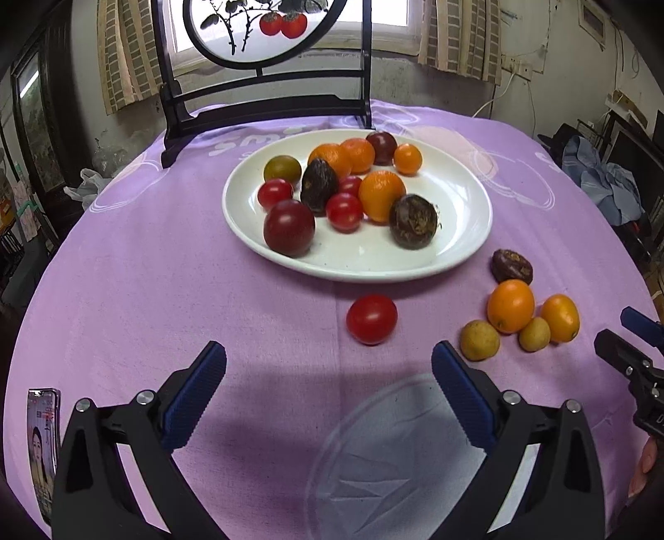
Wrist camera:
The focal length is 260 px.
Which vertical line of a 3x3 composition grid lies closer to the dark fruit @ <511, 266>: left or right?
right

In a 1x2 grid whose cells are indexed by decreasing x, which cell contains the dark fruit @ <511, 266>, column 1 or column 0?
column 0

